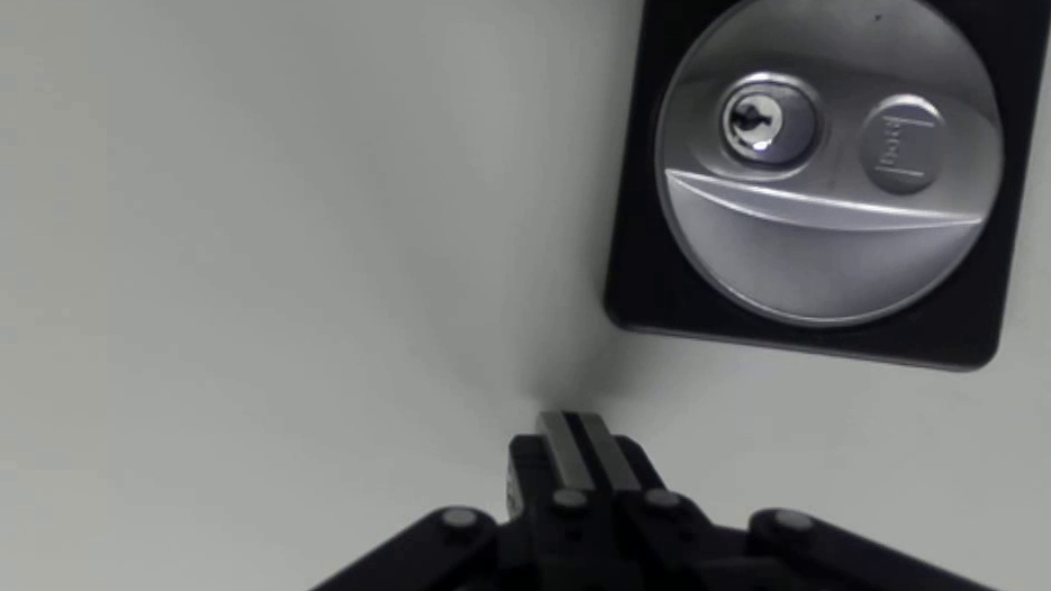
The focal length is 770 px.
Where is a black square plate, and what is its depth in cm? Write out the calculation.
Position in the image: (942, 342)
Edges: (629, 126), (1026, 176)
Apparent size = √((1026 - 629)² + (176 - 126)²) = 400 px
Actual size ≈ 8.8 cm
Distance from the camera = focal length · actual size / apparent size = 770 · 8.8 / 400 = 16.9 cm
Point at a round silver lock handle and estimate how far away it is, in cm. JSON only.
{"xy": [818, 274], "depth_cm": 17.2}
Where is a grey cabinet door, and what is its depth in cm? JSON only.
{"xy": [161, 302], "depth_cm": 18.1}
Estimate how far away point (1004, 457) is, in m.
0.18
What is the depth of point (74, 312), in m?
0.18
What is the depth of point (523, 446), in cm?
15.3
